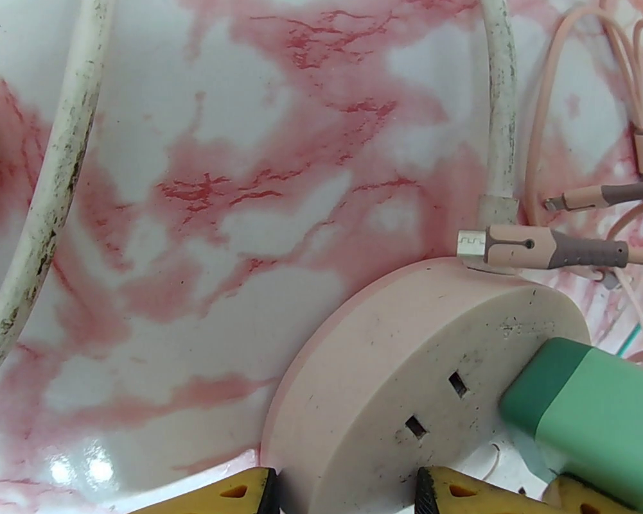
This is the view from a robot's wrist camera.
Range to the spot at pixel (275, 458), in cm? about 9.0 cm
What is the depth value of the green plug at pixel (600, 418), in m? about 0.069 m
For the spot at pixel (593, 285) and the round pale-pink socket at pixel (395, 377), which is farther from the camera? the spot at pixel (593, 285)
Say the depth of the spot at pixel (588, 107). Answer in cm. about 13.1 cm
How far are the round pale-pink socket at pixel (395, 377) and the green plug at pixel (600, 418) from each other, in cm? about 4.4 cm
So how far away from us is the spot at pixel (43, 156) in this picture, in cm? about 6.8 cm
